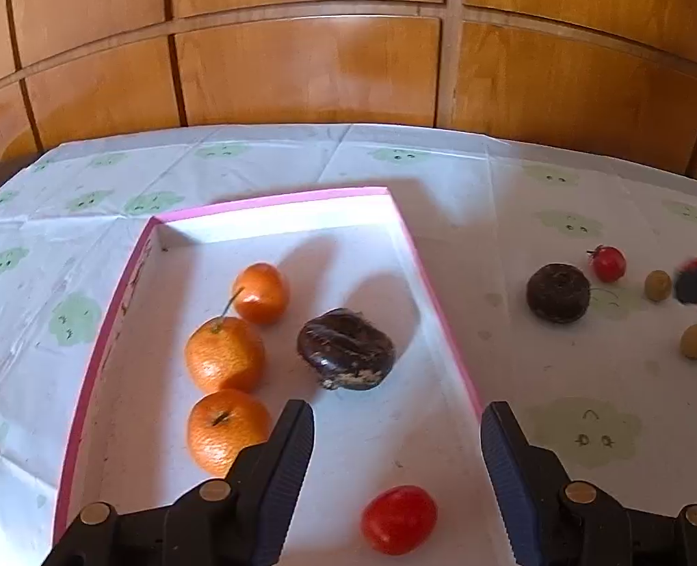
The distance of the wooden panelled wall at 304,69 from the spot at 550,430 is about 50 centimetres.
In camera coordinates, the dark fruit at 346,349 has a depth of 19 centimetres.
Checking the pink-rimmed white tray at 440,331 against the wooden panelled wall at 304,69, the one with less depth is the pink-rimmed white tray.
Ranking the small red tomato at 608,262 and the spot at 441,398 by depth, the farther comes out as the small red tomato at 608,262.
